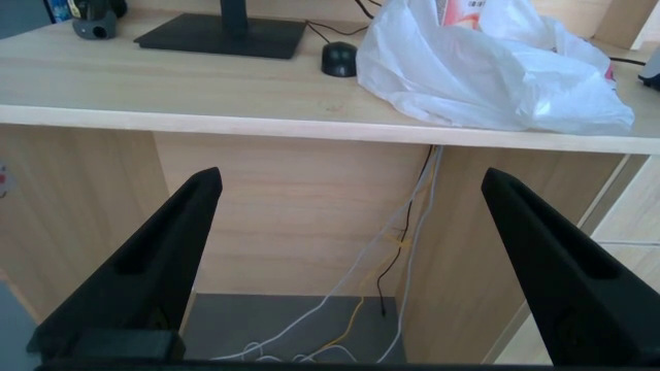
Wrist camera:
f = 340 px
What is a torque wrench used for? It is used to tighten bolts or nuts to a specific torque.
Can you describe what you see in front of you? I see a light wooden desk with a black mouse, a dark stand base and a white plastic bag on top, several cables hanging down underneath, and two black gripper fingers in the foreground.
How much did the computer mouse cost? I can't tell the mouse's price from a photo.
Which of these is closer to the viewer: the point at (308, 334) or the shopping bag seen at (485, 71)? the shopping bag seen at (485, 71)
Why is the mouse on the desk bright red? The mouse isn't red; it's black.
